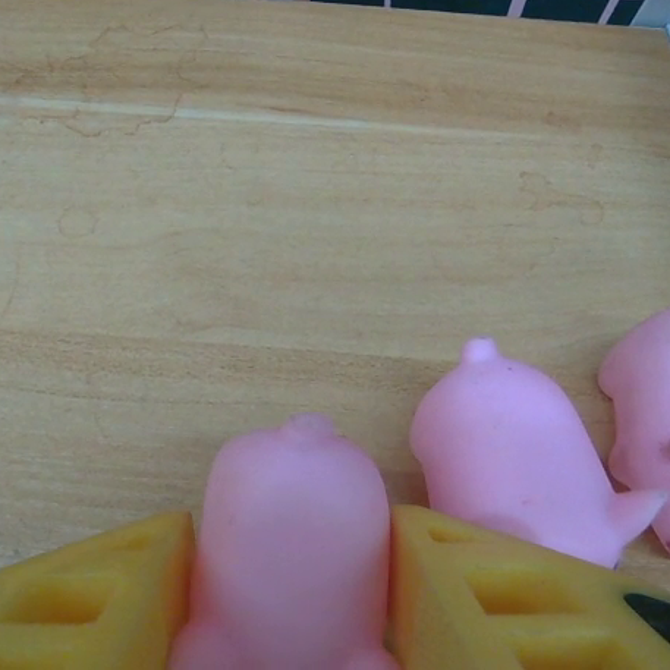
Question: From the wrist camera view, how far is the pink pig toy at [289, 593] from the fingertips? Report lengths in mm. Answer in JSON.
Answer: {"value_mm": 15}

